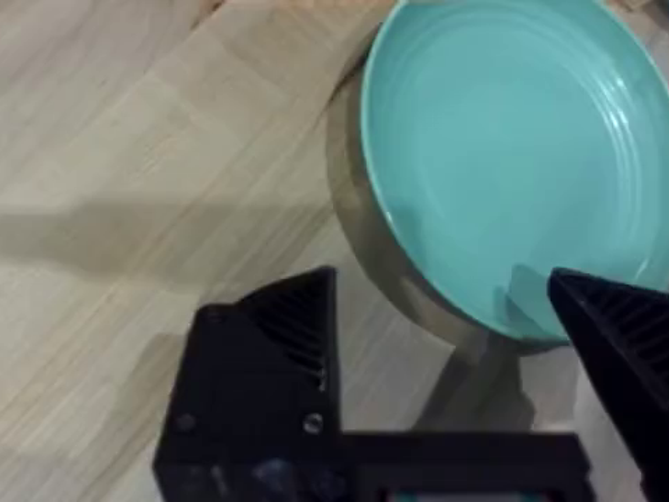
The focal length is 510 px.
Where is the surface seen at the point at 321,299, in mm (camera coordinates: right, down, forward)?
(-5, 17, 175)

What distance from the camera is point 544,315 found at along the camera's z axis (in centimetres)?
22.4

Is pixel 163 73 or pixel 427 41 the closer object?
pixel 163 73

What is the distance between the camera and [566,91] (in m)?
0.258

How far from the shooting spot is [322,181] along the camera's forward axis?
0.215m

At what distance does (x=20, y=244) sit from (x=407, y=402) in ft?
0.516

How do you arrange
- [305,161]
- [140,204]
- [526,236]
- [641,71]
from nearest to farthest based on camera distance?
[140,204]
[305,161]
[526,236]
[641,71]

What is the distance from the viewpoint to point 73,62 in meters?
0.190

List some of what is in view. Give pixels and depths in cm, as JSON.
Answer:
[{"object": "plate", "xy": [528, 152], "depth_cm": 24.5}]

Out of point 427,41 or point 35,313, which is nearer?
point 35,313

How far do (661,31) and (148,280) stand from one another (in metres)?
0.315

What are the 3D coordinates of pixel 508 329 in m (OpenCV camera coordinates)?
(0.070, 0.032, 0.205)

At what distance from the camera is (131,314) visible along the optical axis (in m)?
0.182

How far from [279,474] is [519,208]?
0.173 meters

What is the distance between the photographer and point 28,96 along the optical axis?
0.183m

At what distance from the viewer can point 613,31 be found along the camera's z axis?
254 millimetres

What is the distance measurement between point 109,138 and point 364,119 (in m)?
0.097

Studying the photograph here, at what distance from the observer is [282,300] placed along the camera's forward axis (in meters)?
0.173
